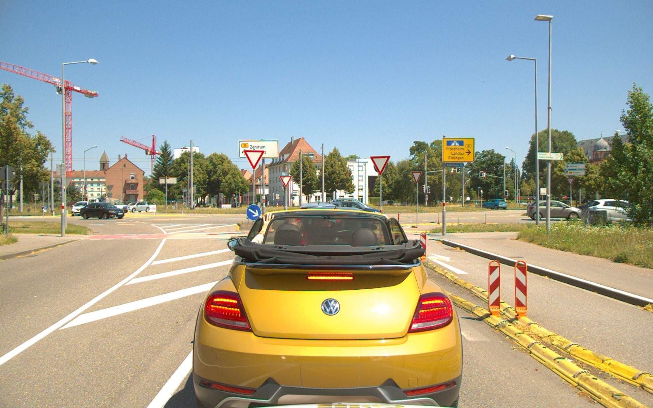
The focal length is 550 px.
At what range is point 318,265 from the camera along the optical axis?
3.60 meters

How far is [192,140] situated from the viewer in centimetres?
7029

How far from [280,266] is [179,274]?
349 inches

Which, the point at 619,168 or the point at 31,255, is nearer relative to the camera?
the point at 31,255

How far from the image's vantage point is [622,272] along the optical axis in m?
11.3

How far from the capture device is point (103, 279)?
11.3 meters

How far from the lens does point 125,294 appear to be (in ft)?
30.2

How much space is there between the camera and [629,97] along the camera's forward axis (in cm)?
2394

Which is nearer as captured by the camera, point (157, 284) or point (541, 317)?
point (541, 317)

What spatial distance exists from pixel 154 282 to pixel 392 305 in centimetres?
829

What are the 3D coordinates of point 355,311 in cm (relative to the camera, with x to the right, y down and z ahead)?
(14, 63, 326)

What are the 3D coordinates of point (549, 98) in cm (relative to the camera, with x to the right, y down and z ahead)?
(827, -371, 2088)

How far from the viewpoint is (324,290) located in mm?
3398

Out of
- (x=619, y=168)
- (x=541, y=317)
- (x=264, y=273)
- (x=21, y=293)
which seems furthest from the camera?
(x=619, y=168)

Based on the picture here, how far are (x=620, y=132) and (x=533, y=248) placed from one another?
34.8ft

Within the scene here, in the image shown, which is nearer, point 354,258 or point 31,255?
point 354,258

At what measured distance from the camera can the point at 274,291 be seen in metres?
3.40

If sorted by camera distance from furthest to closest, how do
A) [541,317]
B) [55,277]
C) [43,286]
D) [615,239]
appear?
[615,239]
[55,277]
[43,286]
[541,317]

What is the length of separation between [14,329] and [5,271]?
7.71 metres

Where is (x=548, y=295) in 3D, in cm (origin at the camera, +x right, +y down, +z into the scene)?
(367, 154, 930)

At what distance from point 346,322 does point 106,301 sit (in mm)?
6665

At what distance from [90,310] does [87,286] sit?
8.91ft

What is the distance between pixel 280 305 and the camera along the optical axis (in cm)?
332
